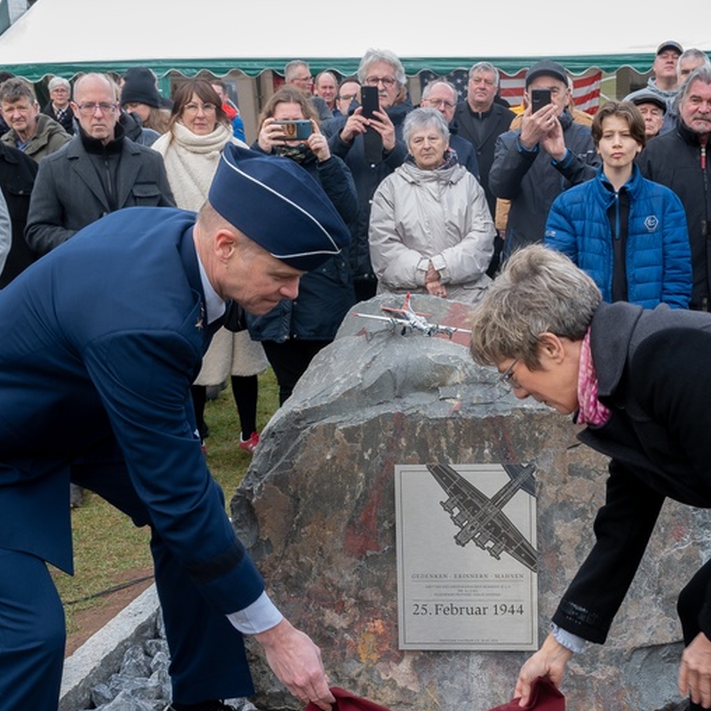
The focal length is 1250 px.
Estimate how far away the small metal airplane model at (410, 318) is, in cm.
425.0
